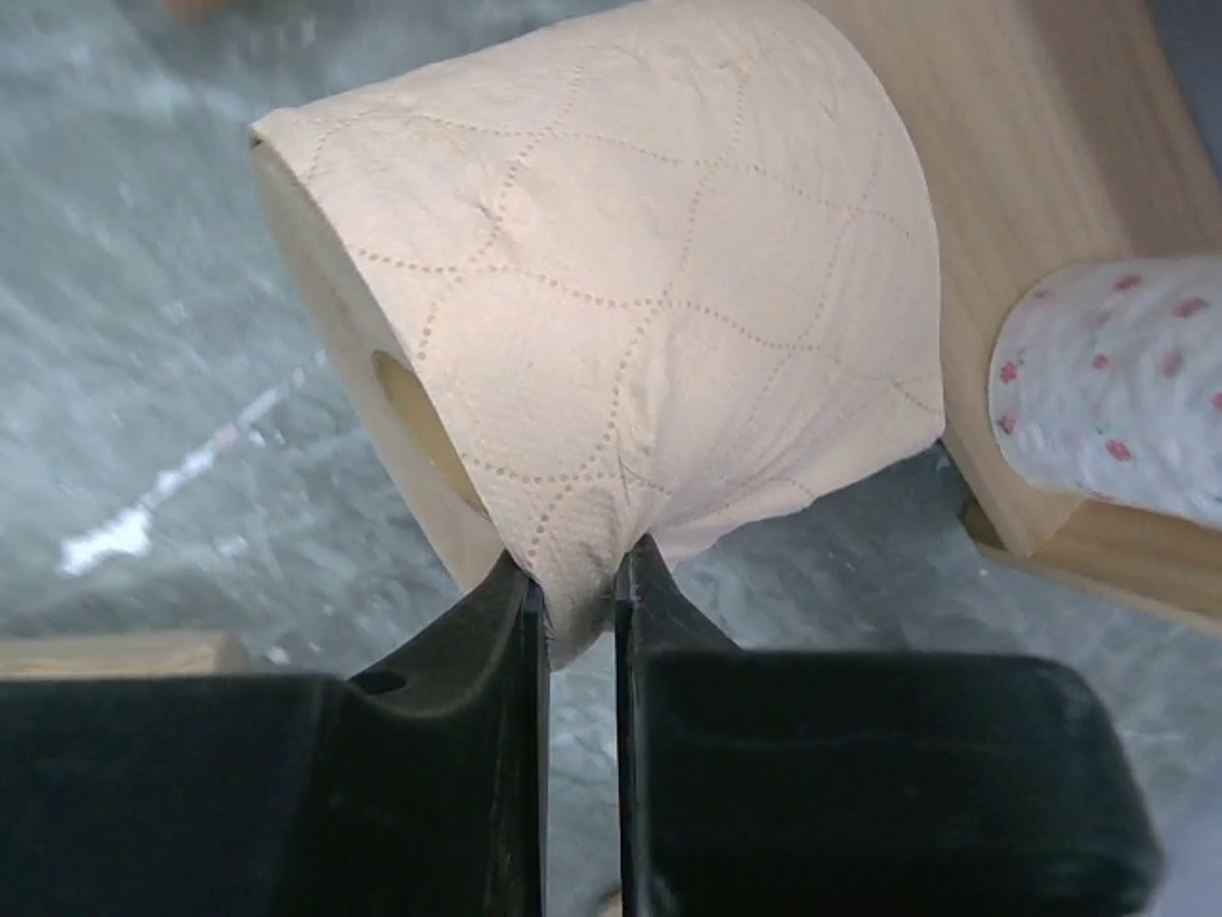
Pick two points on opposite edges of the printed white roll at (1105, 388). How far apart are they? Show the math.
Real size: about 10.1 cm
Edges: (1105, 264), (1105, 499)
Size in pixels = 499 - 264 = 235 px
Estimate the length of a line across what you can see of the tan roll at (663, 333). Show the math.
Real size: about 10.5 cm
Edges: (517, 41), (755, 517)
Size in pixels = sqrt((755 - 517)^2 + (517 - 41)^2) = 532 px
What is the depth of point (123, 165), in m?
0.29
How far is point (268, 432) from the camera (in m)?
0.32
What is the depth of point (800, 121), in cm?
14.6
